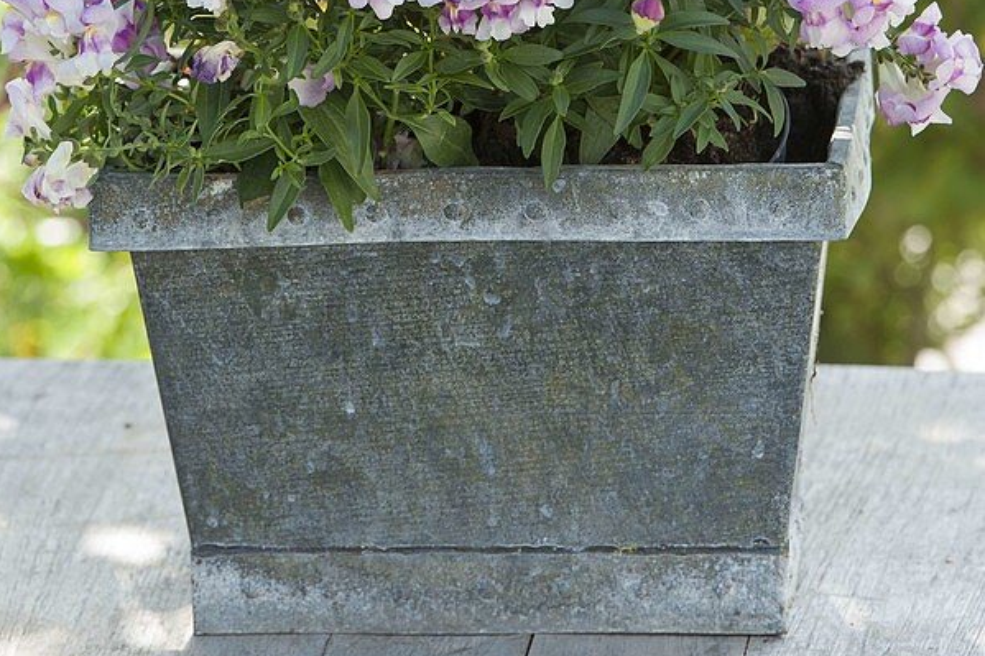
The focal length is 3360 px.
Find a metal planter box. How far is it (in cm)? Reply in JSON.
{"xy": [494, 393], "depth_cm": 135.7}
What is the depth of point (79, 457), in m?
1.614
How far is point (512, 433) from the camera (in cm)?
136.2
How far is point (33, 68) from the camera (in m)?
1.330
